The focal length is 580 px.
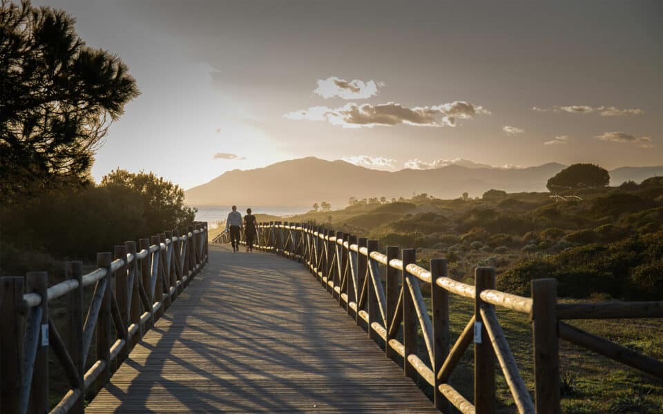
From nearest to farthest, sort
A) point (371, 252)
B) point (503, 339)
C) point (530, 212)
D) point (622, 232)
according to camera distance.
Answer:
point (503, 339)
point (371, 252)
point (622, 232)
point (530, 212)

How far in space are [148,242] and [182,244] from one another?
157 inches

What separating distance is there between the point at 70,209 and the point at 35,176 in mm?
6598

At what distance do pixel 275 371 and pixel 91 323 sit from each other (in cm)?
197

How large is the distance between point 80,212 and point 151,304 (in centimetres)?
1296

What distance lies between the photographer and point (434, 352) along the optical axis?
17.0ft

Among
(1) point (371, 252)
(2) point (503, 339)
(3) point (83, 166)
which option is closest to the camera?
(2) point (503, 339)

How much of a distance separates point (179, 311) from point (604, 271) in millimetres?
14172

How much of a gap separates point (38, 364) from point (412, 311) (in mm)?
3669

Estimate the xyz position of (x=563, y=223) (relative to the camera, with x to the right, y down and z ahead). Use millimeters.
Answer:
(17746, 1292, 44188)

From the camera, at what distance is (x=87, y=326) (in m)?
5.28

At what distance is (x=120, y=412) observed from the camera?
4930mm

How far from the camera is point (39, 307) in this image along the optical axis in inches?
162

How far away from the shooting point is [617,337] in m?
11.2

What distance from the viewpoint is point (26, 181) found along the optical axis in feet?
44.0

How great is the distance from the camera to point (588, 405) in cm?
727

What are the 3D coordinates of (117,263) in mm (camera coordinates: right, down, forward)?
(-2433, 641, 6586)

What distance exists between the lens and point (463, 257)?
2800cm

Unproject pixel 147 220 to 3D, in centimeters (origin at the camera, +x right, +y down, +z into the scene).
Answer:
(-765, 56, 2405)

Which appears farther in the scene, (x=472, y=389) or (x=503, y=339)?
(x=472, y=389)

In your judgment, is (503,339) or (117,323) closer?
(503,339)

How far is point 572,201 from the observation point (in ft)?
194

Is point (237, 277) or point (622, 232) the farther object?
point (622, 232)
